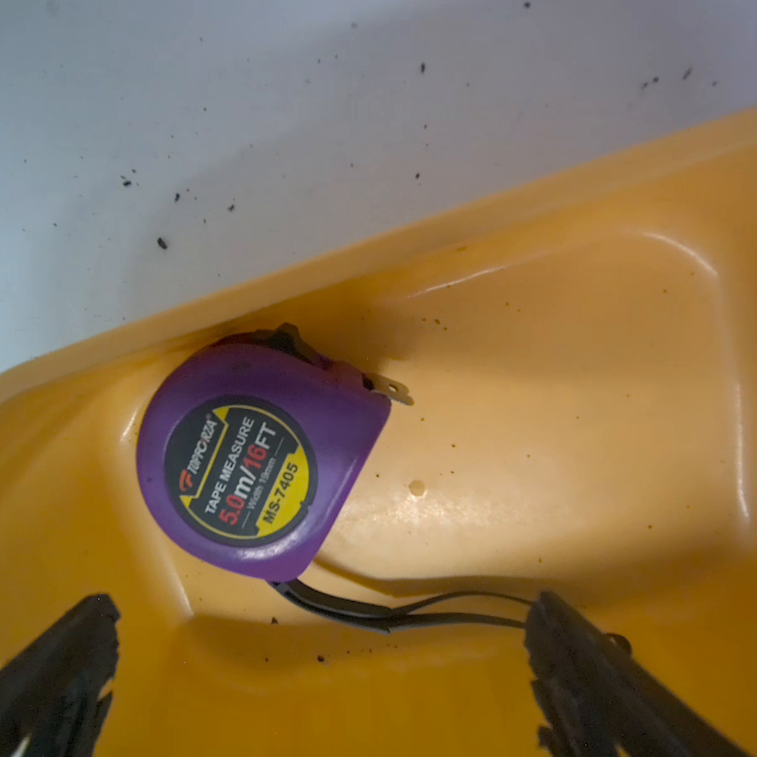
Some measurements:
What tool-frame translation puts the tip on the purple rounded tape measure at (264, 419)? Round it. Left 0.02m, up 0.02m and forward 0.04m
